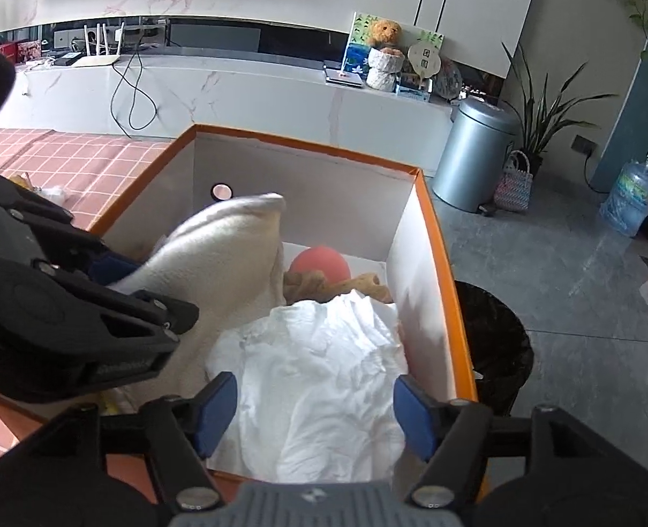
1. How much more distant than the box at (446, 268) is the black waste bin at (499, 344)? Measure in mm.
Approx. 410 millimeters.
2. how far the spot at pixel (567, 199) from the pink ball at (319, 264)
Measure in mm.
Approx. 2113 millimeters.
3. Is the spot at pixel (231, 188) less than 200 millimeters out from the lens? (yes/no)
No.
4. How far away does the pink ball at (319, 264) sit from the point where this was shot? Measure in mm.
Approx. 316 millimeters.
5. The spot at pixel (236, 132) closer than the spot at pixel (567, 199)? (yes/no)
Yes.
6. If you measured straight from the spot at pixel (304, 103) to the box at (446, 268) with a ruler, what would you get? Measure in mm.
Approx. 1373 millimeters.
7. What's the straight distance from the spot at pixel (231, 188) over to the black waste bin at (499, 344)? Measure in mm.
Approx. 529 millimeters.
